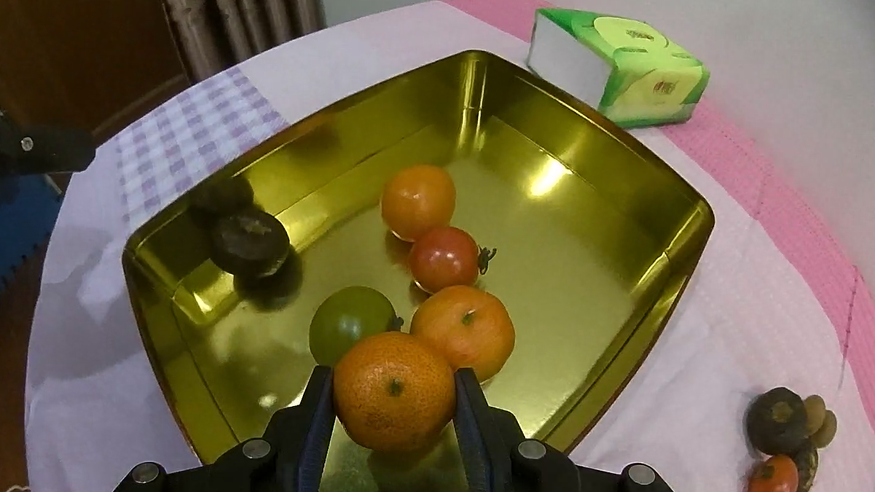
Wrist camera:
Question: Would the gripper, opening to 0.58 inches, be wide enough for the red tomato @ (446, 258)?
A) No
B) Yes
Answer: A

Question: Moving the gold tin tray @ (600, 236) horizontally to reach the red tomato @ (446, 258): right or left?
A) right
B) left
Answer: B

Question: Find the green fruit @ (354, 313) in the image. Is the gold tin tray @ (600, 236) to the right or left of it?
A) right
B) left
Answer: A

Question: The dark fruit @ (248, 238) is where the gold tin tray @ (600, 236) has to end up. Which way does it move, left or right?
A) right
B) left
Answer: B

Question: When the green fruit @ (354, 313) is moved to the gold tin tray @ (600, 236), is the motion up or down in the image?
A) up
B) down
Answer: A

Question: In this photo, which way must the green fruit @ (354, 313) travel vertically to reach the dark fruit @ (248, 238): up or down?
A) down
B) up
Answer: B

